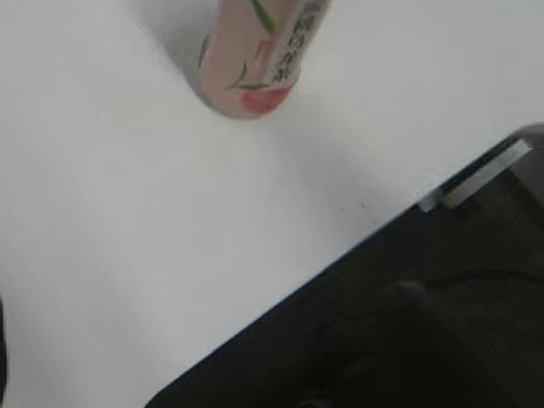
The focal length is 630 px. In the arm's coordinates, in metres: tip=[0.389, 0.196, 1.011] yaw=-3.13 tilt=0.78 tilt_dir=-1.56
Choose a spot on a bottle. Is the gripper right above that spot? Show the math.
Bottle: at (282, 3)
Spot straight below the gripper: (185, 392)
Gap right in the picture: about 0.044 m
Gap up in the picture: about 0.161 m
Picture right, in the arm's axes = (cos(yaw), sin(yaw)) = (cos(-3.13), sin(-3.13)) = (-1.000, -0.012)
Picture up, in the arm's axes = (-sin(yaw), cos(yaw)) = (0.012, -1.000)
Move = gap right * picture right + gap up * picture up = 0.044 * (-1.000, -0.012) + 0.161 * (0.012, -1.000) = (-0.042, -0.162) m
New position = tip + move = (0.389, 0.196) + (-0.042, -0.162) = (0.347, 0.034) m
Length of the move = sqrt((-0.042)^2 + (-0.162)^2) = 0.167 m
Lined up (within 0.02 m)? 0.167 >= 0.02, so no
